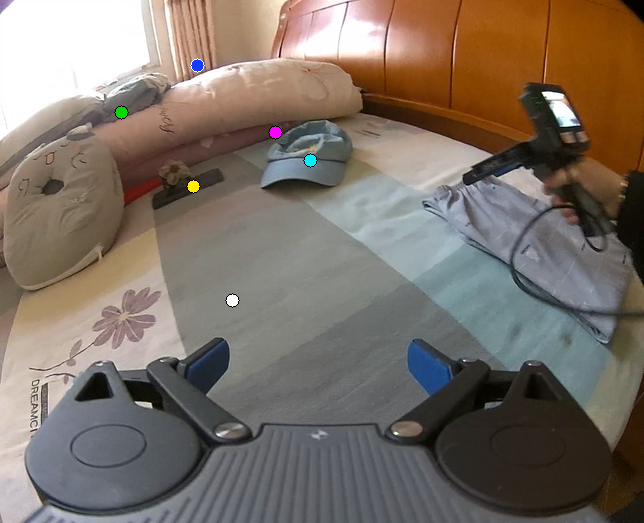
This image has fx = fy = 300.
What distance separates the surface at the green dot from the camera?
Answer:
About 54.1 centimetres.
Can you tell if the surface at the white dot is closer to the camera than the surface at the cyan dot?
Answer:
Yes.
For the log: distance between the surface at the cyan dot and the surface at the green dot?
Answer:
About 50.6 centimetres.
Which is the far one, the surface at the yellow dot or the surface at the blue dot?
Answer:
The surface at the blue dot.
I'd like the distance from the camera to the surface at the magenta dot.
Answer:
About 76.1 centimetres.
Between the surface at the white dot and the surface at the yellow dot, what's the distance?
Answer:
About 35.1 centimetres.
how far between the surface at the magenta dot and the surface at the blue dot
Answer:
About 165.9 centimetres.
